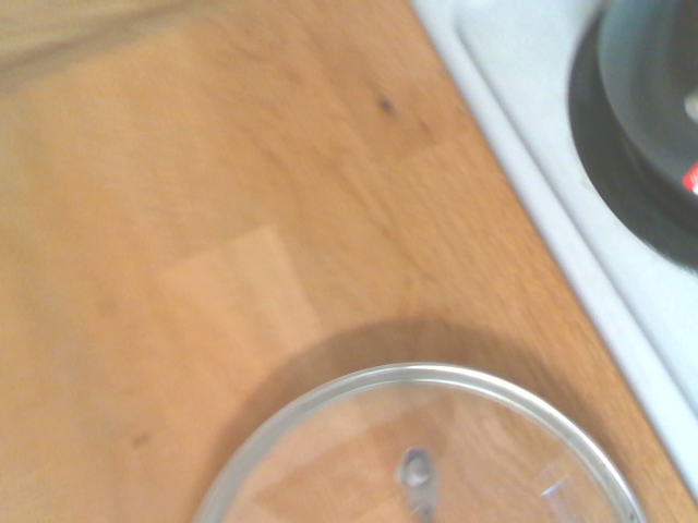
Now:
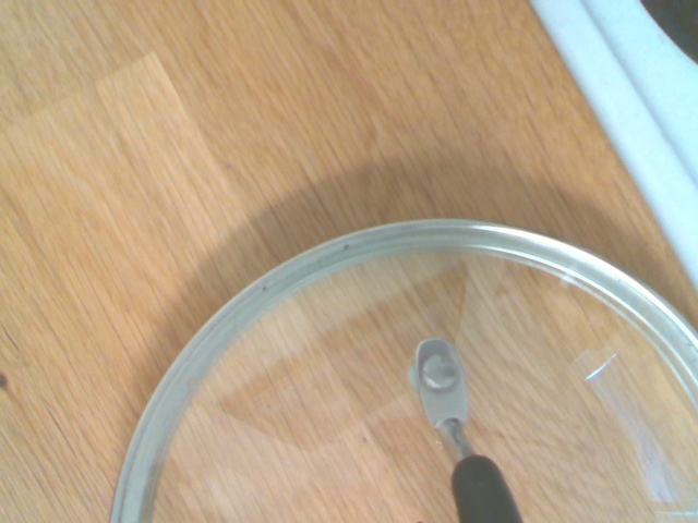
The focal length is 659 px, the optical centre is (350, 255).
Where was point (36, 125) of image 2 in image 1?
[189, 266]
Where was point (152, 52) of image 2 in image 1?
[270, 223]
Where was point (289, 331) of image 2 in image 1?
[345, 415]
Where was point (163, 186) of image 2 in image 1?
[267, 310]
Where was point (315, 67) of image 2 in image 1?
[373, 236]
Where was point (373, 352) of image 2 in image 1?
[403, 435]
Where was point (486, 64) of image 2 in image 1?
[489, 240]
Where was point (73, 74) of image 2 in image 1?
[217, 234]
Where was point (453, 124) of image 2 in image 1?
[465, 279]
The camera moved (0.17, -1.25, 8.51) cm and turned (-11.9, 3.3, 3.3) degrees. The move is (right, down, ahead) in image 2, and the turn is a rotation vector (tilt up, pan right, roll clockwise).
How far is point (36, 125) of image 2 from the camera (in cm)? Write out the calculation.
In image 1: (189, 266)
Lens distortion: small
Without the rotation = (189, 266) rotated by (11.9, -3.3, -3.3) degrees = (142, 137)
Shift in x = 142 − 36 = 106 px
Pixels from centre = 142 − 350 = -208 px
Depth = (focal length × move right − pixels from centre × move ahead) / shift = (659 × 0.17 − (-208) × 8.51) / 106 = (112.03 − (-1770.08)) / 106 = 1882.11 / 106 = 17.8 cm
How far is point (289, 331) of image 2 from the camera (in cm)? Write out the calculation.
In image 1: (345, 415)
Lens distortion: small
Without the rotation = (345, 415) rotated by (11.9, -3.3, -3.3) degrees = (313, 276)
Shift in y = 276 − 331 = -55 px
Pixels from centre = 276 − 255 = 21 px
Depth = (focal length × move down − pixels from centre × move ahead) / shift = (659 × (-1.25) − 21 × 8.51) / (-55) = (-823.75 − 178.71) / (-55) = -1002.46 / (-55) = 18.2 cm
